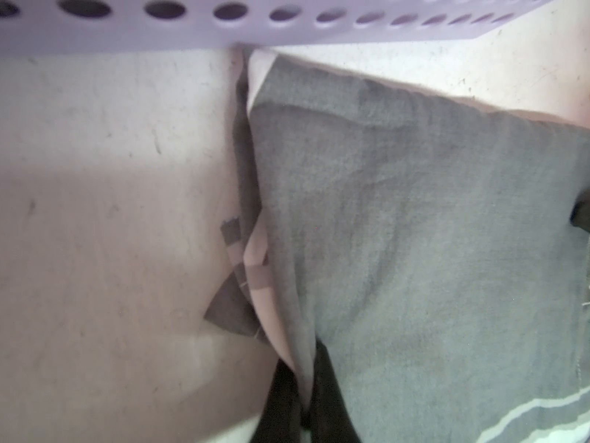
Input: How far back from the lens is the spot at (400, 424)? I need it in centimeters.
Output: 10.8 centimeters
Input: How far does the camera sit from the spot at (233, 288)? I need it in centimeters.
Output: 8.9 centimeters
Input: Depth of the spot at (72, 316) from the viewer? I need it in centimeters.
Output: 7.4 centimeters
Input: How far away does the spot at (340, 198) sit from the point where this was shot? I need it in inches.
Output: 3.3 inches
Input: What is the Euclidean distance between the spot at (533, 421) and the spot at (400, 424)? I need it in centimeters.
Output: 12.3 centimeters
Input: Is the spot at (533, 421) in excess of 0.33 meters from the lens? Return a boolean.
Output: False
